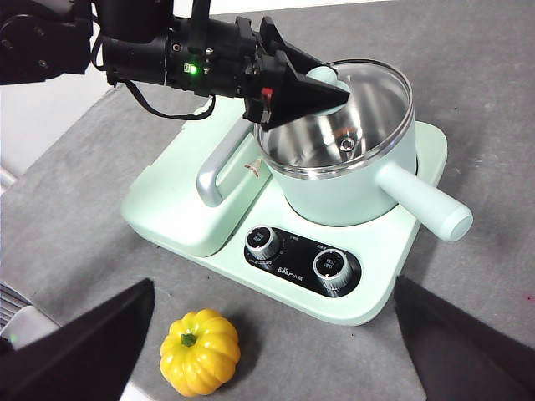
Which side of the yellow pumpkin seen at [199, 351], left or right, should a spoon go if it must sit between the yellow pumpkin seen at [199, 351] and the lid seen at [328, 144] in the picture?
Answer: Right.
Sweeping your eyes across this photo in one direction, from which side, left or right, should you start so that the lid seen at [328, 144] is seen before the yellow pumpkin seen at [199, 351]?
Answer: Right.
